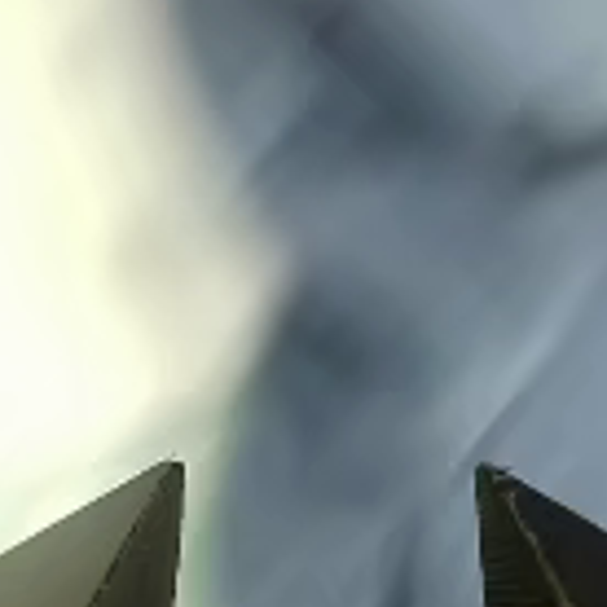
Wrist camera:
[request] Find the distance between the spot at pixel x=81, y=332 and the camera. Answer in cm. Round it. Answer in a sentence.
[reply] The spot at pixel x=81, y=332 appears at a camera distance of 26 cm.
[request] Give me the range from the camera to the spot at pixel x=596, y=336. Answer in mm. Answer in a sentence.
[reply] The distance between the lens and the spot at pixel x=596, y=336 is 340 mm.
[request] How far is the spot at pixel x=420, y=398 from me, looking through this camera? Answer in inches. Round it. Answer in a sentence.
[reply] The spot at pixel x=420, y=398 has a depth from the camera of 12 in.
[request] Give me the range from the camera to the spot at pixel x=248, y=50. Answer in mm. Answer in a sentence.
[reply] From the lens, the spot at pixel x=248, y=50 is about 258 mm away.
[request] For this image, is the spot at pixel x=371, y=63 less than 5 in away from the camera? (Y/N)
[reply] N.
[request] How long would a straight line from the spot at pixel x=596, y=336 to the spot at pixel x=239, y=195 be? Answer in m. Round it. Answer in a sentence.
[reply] Measured in 3D, the distance from the spot at pixel x=596, y=336 to the spot at pixel x=239, y=195 is 0.14 m.
